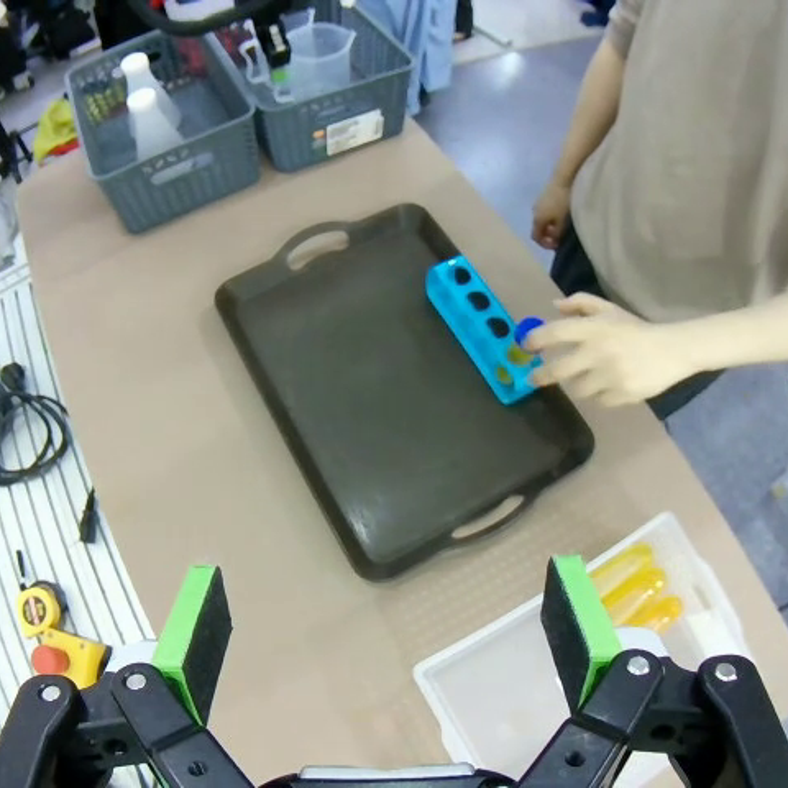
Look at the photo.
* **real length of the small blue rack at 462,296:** 7in
